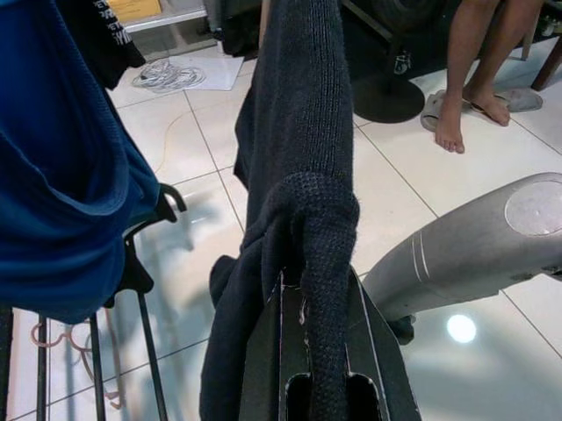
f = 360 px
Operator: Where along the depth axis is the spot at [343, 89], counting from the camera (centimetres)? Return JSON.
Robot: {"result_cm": 10.2}
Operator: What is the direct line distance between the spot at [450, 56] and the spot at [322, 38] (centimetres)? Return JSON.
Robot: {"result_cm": 122.3}
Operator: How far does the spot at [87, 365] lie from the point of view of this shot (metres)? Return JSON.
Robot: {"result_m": 0.800}
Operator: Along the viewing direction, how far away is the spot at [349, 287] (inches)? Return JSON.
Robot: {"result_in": 3.1}
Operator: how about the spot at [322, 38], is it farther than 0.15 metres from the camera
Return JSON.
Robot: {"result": false}
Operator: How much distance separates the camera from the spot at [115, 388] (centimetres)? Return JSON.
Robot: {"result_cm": 79.1}
